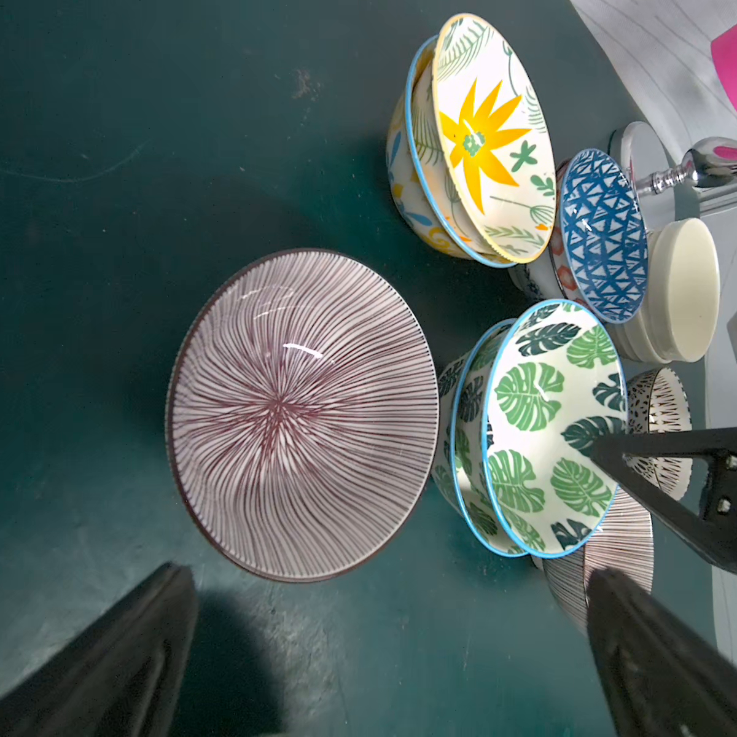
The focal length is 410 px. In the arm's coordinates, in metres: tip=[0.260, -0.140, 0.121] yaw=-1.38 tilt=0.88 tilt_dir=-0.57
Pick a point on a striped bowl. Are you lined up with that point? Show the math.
Striped bowl: at (303, 415)
Spot straight below the gripper: (265, 527)
Offset right in the picture ~ 0.029 m
Offset up in the picture ~ 0.037 m
Picture right, in the arm's axes = (cos(yaw), sin(yaw)) = (cos(-1.38), sin(-1.38)) = (0.190, -0.982)
Picture up, in the arm's axes = (-sin(yaw), cos(yaw)) = (0.982, 0.190)
Move = offset right * picture right + offset up * picture up = 0.029 * (0.190, -0.982) + 0.037 * (0.982, 0.190) = (0.042, -0.021) m
Goal = tip + move = (0.260, -0.140) + (0.042, -0.021) = (0.302, -0.161) m
Distance to move = sqrt(0.042**2 + (-0.021)**2) = 0.047 m
Lined up (within 0.02 m)? 0.047 >= 0.02, so no
